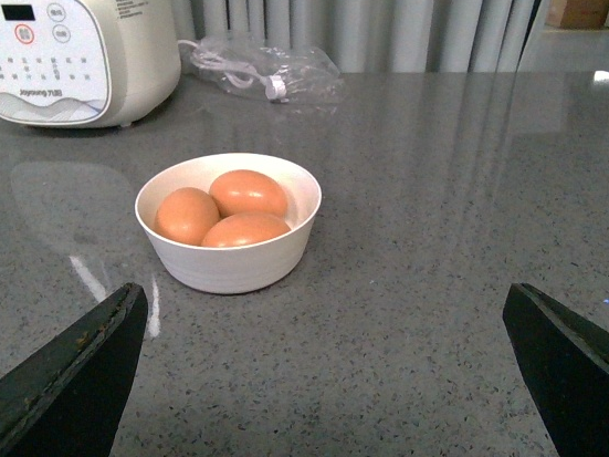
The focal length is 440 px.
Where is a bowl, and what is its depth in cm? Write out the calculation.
Pixel: (234, 269)
Opposite edges: (139, 223), (312, 223)
Size in pixels = 312 − 139 = 173 px
Physical size ≈ 10.6 cm
Distance from the camera = focal length × physical size ÷ size in pixels = 440 × 10.6 ÷ 173 = 27.0 cm
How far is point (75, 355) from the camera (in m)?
0.075
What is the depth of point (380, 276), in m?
0.288
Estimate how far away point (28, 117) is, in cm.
46.8
